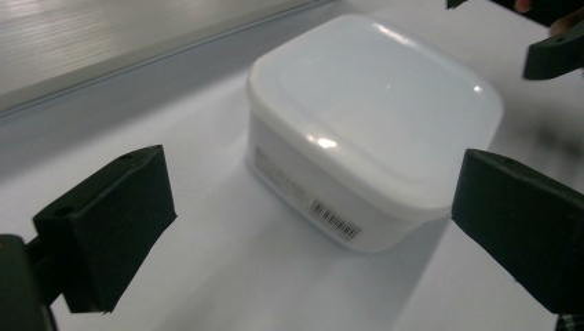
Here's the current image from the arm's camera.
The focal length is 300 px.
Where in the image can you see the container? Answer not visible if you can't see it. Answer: x=372, y=130
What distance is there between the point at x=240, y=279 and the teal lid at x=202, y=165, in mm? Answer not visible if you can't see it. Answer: not visible
